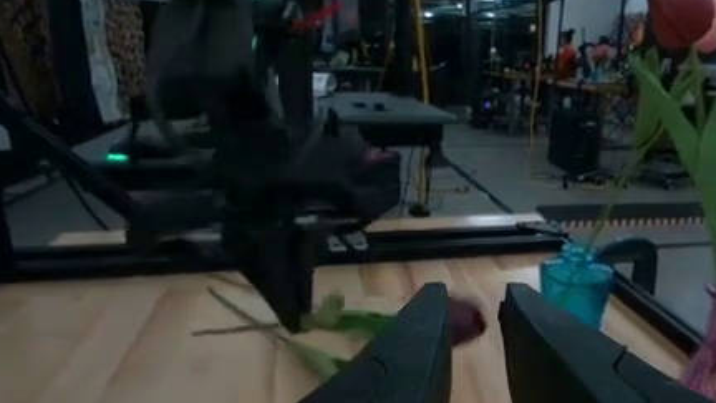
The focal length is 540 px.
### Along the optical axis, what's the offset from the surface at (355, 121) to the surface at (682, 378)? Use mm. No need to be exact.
around -758 millimeters

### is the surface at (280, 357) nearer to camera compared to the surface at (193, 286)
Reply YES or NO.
YES

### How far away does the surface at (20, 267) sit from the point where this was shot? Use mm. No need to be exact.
around 687 millimeters

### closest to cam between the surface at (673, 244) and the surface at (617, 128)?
the surface at (673, 244)

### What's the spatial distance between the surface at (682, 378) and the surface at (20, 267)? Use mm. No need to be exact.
around 706 millimeters

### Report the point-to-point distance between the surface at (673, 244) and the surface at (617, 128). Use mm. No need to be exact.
around 2075 millimeters

